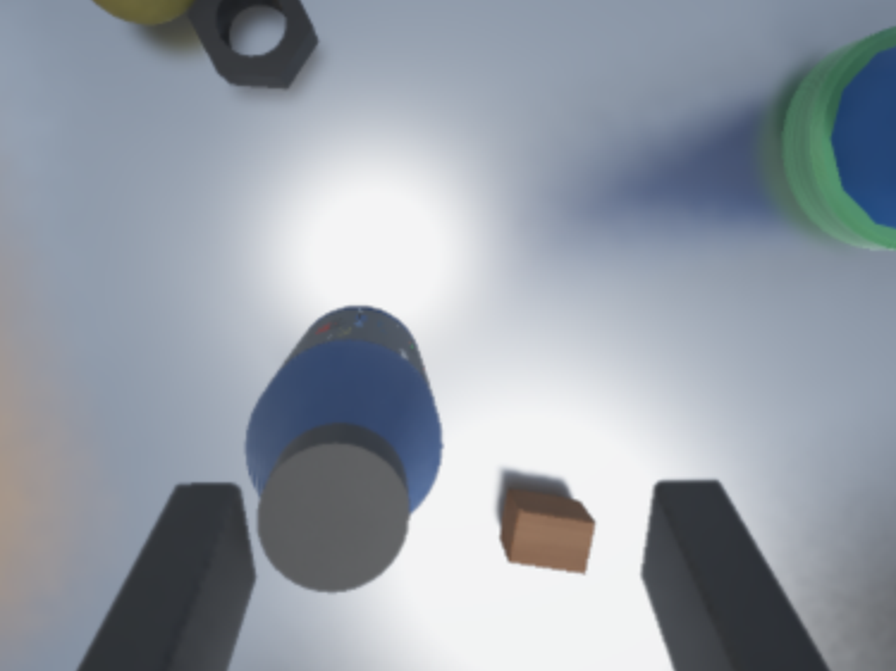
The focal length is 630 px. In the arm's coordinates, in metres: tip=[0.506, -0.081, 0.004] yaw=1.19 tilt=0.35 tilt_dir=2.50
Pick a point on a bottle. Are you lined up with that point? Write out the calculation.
Bottle: pixel (342, 466)
Where the gripper would land: (423, 423)
Gap right in the picture ~ -0.018 m
Gap up in the picture ~ 0.002 m
Picture right, in the arm's axes = (cos(yaw), sin(yaw)) = (cos(1.19), sin(1.19)) = (0.372, 0.928)
Picture up, in the arm's axes = (-sin(yaw), cos(yaw)) = (-0.928, 0.372)
Move = gap right * picture right + gap up * picture up = -0.018 * (0.372, 0.928) + 0.002 * (-0.928, 0.372) = (-0.009, -0.016) m
Goal = tip + move = (0.506, -0.081) + (-0.009, -0.016) = (0.497, -0.097) m
Distance to move = sqrt((-0.009)**2 + (-0.016)**2) = 0.018 m
Lined up (within 0.02 m)? 0.018 < 0.02, so yes
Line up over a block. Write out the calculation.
Block: pixel (545, 531)
Where the gripper would land: (423, 423)
Gap right in the picture ~ 0.051 m
Gap up in the picture ~ -0.069 m
Picture right, in the arm's axes = (cos(yaw), sin(yaw)) = (cos(1.19), sin(1.19)) = (0.372, 0.928)
Picture up, in the arm's axes = (-sin(yaw), cos(yaw)) = (-0.928, 0.372)
Move = gap right * picture right + gap up * picture up = 0.051 * (0.372, 0.928) + (-0.069) * (-0.928, 0.372) = (0.083, 0.022) m
Goal = tip + move = (0.506, -0.081) + (0.083, 0.022) = (0.589, -0.059) m
Distance to move = sqrt(0.083**2 + 0.022**2) = 0.086 m
Lined up before the move (within 0.02 m)? 0.086 >= 0.02, so no
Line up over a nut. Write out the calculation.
Nut: pixel (232, 1)
Where the gripper would land: (423, 423)
Gap right in the picture ~ -0.063 m
Gap up in the picture ~ 0.132 m
Picture right, in the arm's axes = (cos(yaw), sin(yaw)) = (cos(1.19), sin(1.19)) = (0.372, 0.928)
Picture up, in the arm's axes = (-sin(yaw), cos(yaw)) = (-0.928, 0.372)
Move = gap right * picture right + gap up * picture up = -0.063 * (0.372, 0.928) + 0.132 * (-0.928, 0.372) = (-0.146, -0.009) m
Goal = tip + move = (0.506, -0.081) + (-0.146, -0.009) = (0.360, -0.090) m
Distance to move = sqrt((-0.146)**2 + (-0.009)**2) = 0.146 m
Lined up before the move (within 0.02 m)? 0.146 >= 0.02, so no
